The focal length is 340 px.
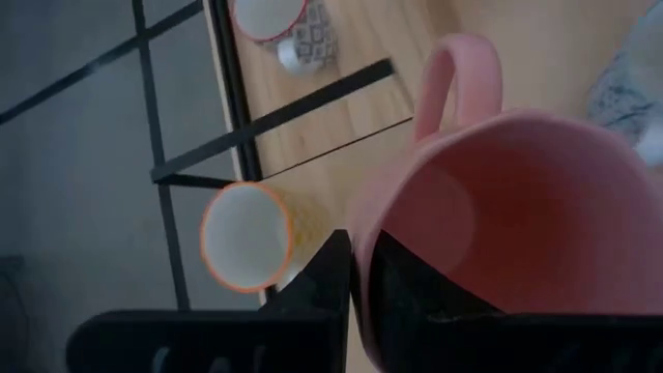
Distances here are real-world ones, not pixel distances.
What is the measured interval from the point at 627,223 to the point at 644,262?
11 mm

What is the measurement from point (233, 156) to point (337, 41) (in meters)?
0.198

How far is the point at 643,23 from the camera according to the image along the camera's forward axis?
0.210 metres

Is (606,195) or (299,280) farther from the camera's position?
(606,195)

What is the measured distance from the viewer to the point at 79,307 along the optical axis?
1.789m

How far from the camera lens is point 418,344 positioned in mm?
62

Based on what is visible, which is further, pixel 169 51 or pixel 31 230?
pixel 31 230

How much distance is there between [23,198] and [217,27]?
2.353 m

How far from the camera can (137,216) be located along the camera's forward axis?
167.0cm

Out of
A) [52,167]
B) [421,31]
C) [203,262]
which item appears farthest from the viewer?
[52,167]

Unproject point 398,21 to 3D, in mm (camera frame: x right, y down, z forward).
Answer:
(73, -192, 380)

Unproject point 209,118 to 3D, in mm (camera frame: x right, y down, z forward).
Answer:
(-573, -330, 1544)

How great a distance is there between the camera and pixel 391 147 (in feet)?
1.074

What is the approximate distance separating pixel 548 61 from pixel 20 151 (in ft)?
9.173

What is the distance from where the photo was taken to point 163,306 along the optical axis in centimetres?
157.2

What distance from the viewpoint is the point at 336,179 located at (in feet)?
1.134

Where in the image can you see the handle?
(460, 83)

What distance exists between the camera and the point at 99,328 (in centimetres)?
3.4
